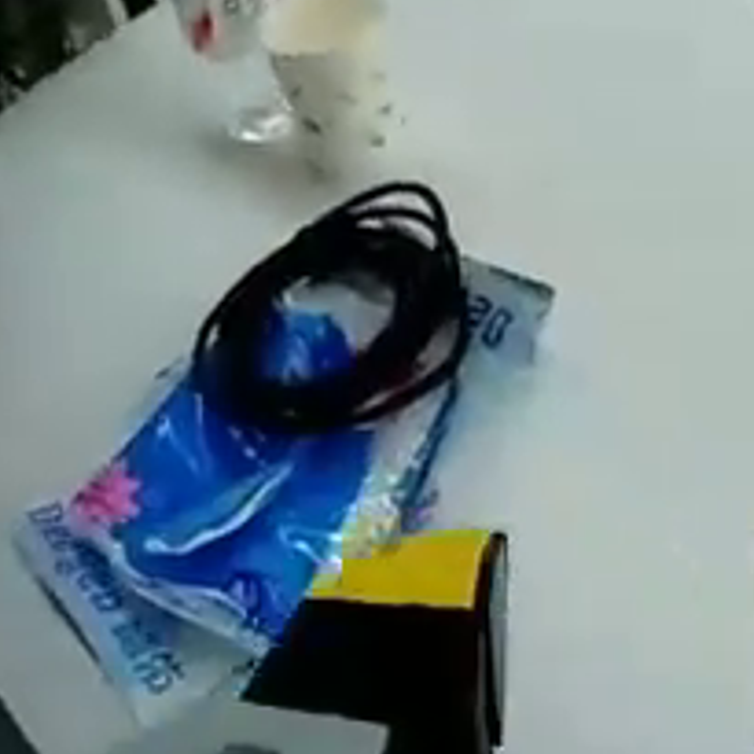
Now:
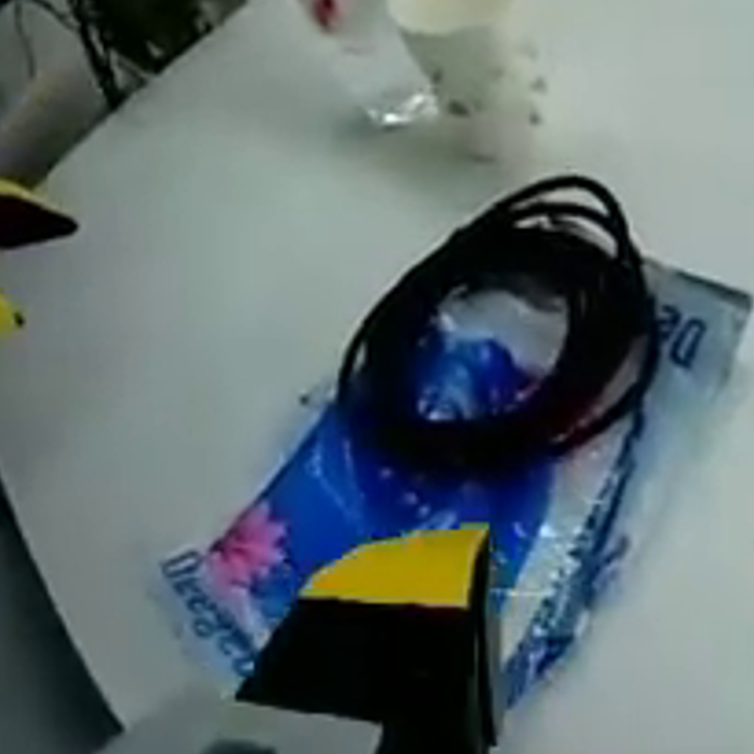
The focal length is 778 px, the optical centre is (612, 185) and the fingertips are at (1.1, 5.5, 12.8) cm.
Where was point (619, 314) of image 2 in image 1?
[435, 300]
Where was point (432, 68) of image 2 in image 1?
[291, 86]
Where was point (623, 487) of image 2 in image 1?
[436, 447]
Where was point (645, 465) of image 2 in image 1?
[456, 429]
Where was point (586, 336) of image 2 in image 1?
[407, 317]
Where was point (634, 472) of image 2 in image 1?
[446, 435]
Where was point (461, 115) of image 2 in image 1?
[313, 132]
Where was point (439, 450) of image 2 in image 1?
[278, 412]
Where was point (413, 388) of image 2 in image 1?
[259, 360]
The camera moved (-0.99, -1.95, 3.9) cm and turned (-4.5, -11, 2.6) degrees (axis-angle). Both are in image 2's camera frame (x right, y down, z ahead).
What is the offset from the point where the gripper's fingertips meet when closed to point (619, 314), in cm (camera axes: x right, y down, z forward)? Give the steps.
Same point in image 1: (435, 300)
Lens distortion: small
Without the rotation = (435, 300) rotated by (4.5, 11, -2.6) degrees = (592, 240)
Parallax in y = 240 − 314 = -74 px
Pixels from centre = 240 − 185 = 55 px
Depth = (focal length × move down − pixels from centre × move ahead) / parallax = (778 × (-1.95) − 55 × 3.9) / (-74) = (-1517.1 − 214.5) / (-74) = -1731.6 / (-74) = 23.4 cm
Right of the camera = (x − centre x) × depth / focal length = (619 − 612) × 23.4 / 778 = 0.2 cm
Down from the camera = (y − centre y) × depth / focal length = (314 − 185) × 23.4 / 778 = 3.9 cm
Offset = (right, down, depth) − fingertips = (0.2, 3.9, 23.4) − (1.1, 5.5, 12.8) = (-0.9, -1.6, 10.6) cm
Between the fingers? no
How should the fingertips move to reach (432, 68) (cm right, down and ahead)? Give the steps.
Same point in image 1: (291, 86)
Lens distortion: too large to triangulate
Estimated depth ≈ 31.4 cm
Right of the camera ≈ -7.5 cm
Down from the camera ≈ -4.9 cm
Offset = (right, down, depth) − fingertips = (-7.5, -4.9, 31.4) − (1.1, 5.5, 12.8) = (-8.6, -10.4, 18.6) cm
Between the fingers? no
